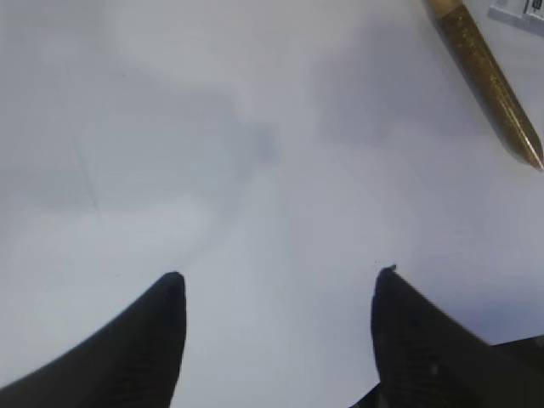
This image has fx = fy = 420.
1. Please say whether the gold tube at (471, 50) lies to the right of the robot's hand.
yes
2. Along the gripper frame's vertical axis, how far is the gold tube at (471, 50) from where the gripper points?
up 2.4 in
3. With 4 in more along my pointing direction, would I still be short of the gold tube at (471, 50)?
yes
